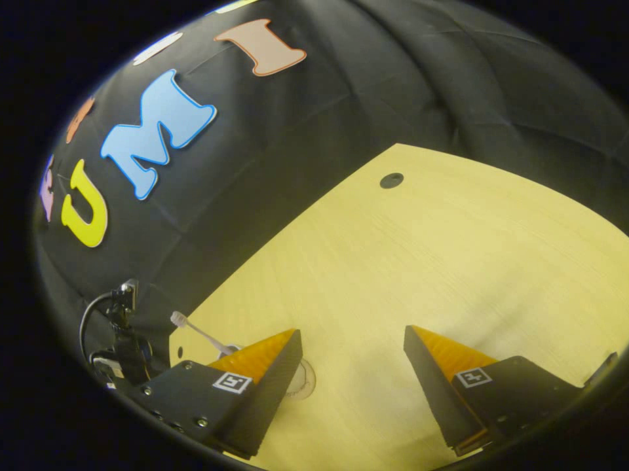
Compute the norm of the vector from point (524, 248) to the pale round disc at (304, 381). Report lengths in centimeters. 35.2
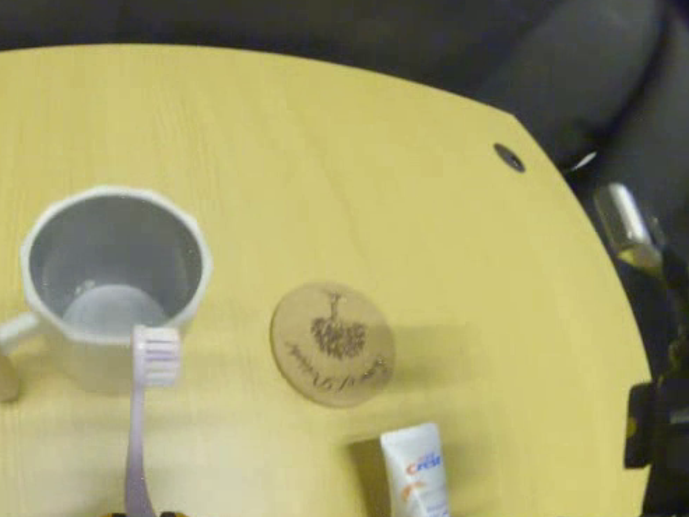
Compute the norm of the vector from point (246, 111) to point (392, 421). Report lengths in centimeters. 36.9
